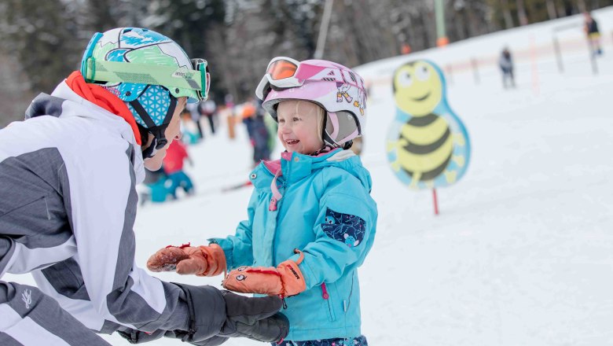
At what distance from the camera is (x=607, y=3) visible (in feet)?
157

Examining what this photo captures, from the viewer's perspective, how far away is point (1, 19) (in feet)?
156

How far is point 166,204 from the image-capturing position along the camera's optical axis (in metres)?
11.9

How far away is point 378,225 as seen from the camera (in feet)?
21.9

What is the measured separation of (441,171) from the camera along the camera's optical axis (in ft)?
21.8

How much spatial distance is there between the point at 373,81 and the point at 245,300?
3393 centimetres

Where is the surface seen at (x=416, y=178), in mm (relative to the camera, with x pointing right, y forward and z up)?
(1231, 6770, -66)

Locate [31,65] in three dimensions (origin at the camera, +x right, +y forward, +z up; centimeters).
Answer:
(-2110, 4631, 824)

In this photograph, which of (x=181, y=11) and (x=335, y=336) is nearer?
(x=335, y=336)

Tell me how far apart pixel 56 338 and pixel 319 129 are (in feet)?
4.46

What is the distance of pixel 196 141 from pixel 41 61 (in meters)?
24.6

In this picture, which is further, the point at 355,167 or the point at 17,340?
the point at 355,167

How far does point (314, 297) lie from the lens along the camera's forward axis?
7.59ft

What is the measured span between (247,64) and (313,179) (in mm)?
55535

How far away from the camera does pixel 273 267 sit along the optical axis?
211 cm

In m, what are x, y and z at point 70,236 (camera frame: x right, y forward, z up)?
(-0.65, 1.65, -0.17)

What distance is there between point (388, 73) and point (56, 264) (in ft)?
111

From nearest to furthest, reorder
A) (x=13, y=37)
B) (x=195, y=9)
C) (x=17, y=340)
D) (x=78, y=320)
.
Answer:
1. (x=17, y=340)
2. (x=78, y=320)
3. (x=13, y=37)
4. (x=195, y=9)

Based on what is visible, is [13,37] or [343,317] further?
[13,37]

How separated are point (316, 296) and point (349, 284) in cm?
16

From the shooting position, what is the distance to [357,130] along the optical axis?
269cm

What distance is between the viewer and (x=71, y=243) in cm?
165

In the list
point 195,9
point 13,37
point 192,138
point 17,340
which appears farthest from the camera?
point 195,9
